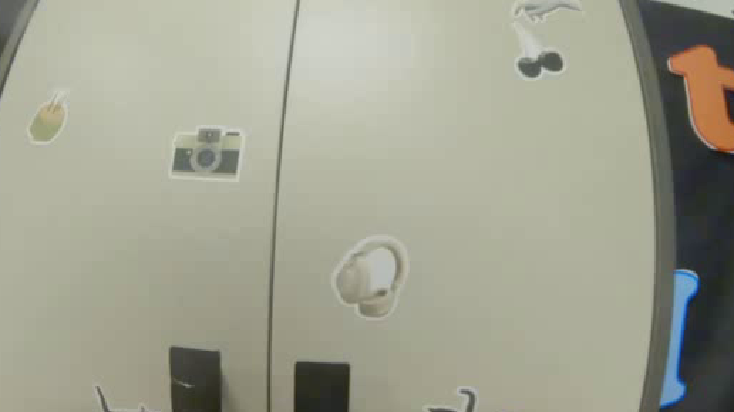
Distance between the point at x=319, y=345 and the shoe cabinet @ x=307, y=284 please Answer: approximately 4.1 cm
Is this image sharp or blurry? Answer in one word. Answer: Blurry
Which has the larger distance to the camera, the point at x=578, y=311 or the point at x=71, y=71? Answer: the point at x=71, y=71
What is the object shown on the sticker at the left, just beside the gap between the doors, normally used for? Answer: It is normally used for taking photographs.
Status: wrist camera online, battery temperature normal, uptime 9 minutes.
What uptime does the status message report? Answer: 9 minutes
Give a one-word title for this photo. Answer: Stickers
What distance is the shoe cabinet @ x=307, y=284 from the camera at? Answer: approximately 25.7 cm
